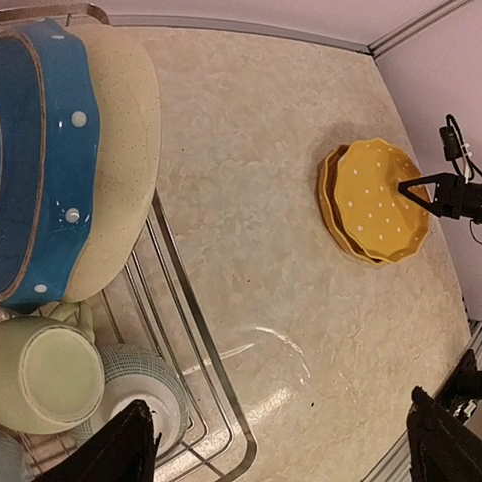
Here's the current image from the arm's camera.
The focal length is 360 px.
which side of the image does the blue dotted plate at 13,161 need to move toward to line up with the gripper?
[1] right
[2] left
1

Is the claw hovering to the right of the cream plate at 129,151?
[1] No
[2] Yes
2

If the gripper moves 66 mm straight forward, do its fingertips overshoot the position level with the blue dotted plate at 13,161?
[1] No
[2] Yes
1

